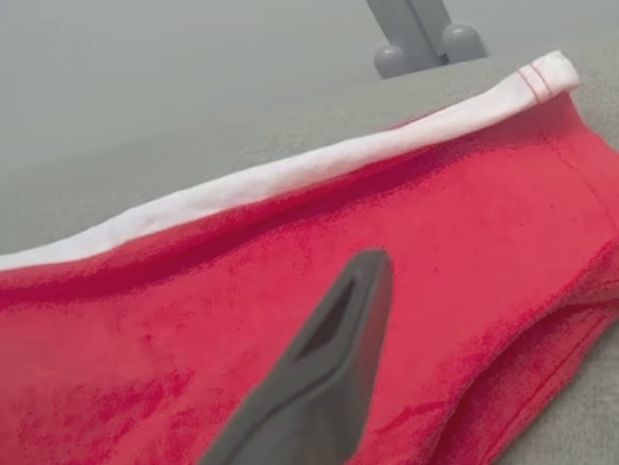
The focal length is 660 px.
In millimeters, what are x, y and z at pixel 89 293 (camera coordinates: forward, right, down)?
(260, -72, 21)

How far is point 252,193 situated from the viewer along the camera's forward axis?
0.247 meters

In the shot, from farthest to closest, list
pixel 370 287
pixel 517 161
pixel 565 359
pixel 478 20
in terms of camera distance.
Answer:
pixel 478 20, pixel 517 161, pixel 565 359, pixel 370 287

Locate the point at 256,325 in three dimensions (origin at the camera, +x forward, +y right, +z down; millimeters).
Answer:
(226, -16, 30)

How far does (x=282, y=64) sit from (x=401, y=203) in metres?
0.557

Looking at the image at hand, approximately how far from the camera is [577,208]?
0.186m

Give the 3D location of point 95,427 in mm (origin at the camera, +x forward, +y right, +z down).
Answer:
(217, -59, 56)

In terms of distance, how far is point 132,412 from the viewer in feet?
0.716

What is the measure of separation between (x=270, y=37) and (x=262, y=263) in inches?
21.24

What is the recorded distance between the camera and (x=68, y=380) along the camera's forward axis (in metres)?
0.223

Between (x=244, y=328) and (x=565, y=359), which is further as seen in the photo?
(x=244, y=328)

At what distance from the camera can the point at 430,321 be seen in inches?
7.06

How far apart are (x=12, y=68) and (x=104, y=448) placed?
2.600 feet

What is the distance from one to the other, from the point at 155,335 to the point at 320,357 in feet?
0.520

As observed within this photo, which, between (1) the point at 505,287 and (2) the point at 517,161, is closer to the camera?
(1) the point at 505,287

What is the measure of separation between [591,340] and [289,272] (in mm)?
108

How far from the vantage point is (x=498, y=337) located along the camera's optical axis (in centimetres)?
16.1

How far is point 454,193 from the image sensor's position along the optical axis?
0.223 m

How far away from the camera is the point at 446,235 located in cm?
20.8

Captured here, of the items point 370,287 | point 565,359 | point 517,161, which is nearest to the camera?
point 370,287

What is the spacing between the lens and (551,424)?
17.3 cm

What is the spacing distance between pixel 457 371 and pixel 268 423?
88mm
